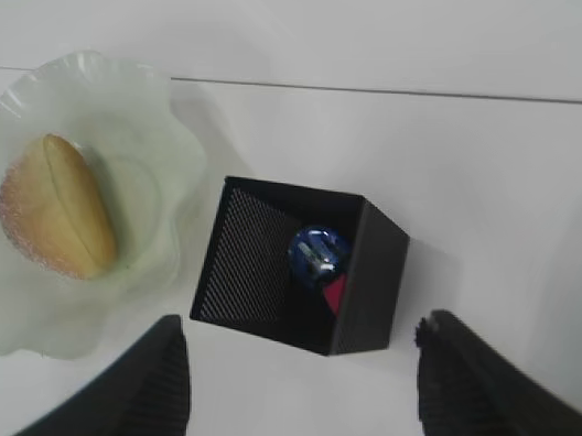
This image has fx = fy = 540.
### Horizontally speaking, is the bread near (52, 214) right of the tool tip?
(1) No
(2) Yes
1

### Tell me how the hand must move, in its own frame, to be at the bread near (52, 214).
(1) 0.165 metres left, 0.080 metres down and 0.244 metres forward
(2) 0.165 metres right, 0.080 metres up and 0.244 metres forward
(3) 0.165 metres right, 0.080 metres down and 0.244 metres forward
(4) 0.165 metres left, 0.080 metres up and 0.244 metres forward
1

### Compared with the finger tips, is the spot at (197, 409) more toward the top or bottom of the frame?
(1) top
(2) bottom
2

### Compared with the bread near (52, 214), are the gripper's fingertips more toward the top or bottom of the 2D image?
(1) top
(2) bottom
2

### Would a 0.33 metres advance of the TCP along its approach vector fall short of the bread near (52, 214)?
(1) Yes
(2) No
2

